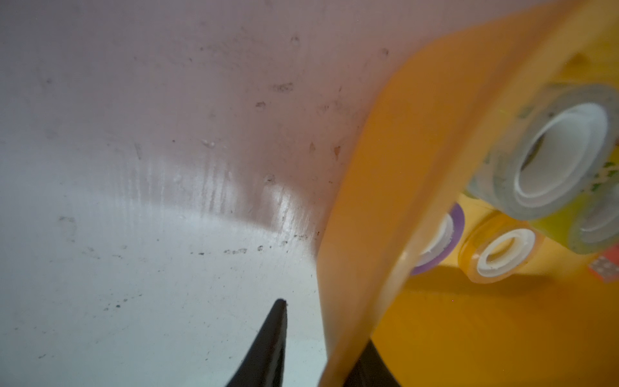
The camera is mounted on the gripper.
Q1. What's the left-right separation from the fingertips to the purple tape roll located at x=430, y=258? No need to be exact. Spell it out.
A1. right three inches

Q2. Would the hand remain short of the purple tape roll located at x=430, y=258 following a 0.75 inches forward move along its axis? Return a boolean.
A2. true

